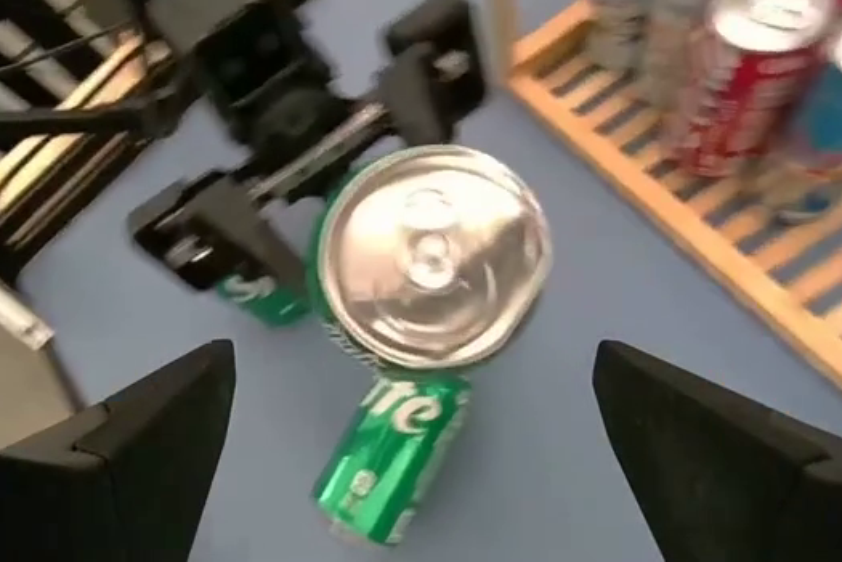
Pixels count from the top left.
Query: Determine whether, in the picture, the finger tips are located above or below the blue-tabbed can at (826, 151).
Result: below
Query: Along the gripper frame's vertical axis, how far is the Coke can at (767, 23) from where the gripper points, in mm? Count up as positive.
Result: 86
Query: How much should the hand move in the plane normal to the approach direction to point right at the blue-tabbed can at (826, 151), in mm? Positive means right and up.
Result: [240, 20]
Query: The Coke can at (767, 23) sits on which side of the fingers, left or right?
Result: right
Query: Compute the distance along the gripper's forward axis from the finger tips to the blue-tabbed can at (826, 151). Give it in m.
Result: 0.193
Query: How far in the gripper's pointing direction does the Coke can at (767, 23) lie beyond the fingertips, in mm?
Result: 211
